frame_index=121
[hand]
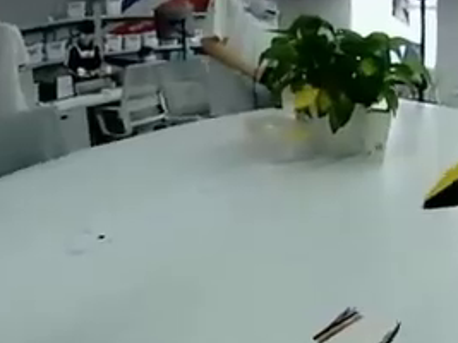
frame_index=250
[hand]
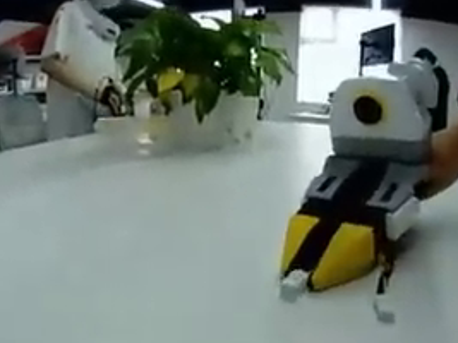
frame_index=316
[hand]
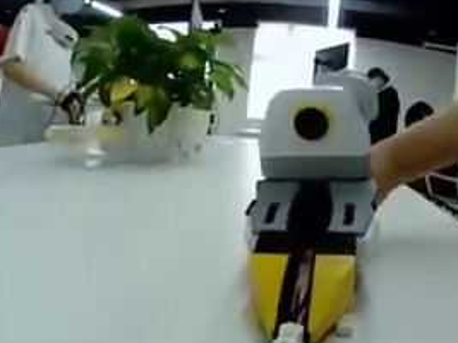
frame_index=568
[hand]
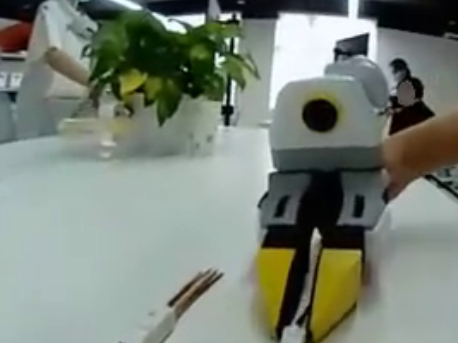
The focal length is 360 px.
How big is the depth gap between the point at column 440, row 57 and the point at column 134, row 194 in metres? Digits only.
4.123

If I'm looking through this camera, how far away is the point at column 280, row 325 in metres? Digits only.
0.148

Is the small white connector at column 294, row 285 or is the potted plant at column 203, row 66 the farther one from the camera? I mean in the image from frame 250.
potted plant

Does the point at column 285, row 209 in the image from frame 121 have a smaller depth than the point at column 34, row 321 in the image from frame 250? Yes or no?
no

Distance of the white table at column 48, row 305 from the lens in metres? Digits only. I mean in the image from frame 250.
0.178

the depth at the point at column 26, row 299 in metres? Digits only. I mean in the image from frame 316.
0.178

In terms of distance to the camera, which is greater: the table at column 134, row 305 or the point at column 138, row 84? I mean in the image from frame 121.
point at column 138, row 84

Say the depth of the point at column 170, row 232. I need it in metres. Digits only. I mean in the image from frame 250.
0.294

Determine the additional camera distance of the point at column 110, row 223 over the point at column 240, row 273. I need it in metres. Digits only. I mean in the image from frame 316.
0.095

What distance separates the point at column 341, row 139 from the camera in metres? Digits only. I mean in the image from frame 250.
0.269

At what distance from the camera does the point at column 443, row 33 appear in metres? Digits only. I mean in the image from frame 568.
4.525

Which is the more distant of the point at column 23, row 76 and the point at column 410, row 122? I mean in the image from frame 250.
point at column 23, row 76

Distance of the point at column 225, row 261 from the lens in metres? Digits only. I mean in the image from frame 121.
0.425

